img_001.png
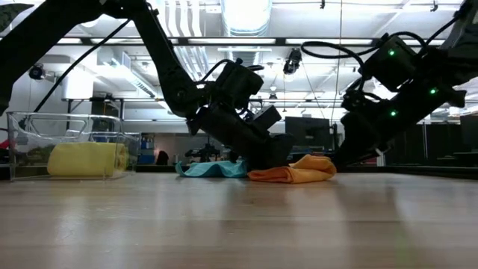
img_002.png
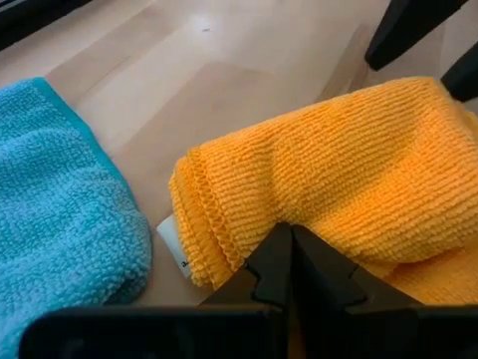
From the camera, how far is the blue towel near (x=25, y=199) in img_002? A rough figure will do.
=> The camera is separated from the blue towel near (x=25, y=199) in img_002 by 14 cm.
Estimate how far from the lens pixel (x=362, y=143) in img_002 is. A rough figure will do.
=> The distance between the lens and pixel (x=362, y=143) in img_002 is 11 cm.
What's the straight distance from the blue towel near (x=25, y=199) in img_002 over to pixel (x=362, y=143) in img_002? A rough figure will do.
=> As the crow flies, the blue towel near (x=25, y=199) in img_002 to pixel (x=362, y=143) in img_002 is 13 cm.
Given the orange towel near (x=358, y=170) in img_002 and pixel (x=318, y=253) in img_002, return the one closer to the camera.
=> Of pixel (x=318, y=253) in img_002 and the orange towel near (x=358, y=170) in img_002, the one nearer the lens is pixel (x=318, y=253) in img_002.
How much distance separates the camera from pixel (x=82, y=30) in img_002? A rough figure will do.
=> Looking through the camera, pixel (x=82, y=30) in img_002 is about 24 cm away.
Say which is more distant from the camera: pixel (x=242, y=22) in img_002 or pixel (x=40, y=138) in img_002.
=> Out of pixel (x=242, y=22) in img_002 and pixel (x=40, y=138) in img_002, the one further from the camera is pixel (x=242, y=22) in img_002.
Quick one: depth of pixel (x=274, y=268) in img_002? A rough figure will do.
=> The camera sees pixel (x=274, y=268) in img_002 at a depth of 7 cm.
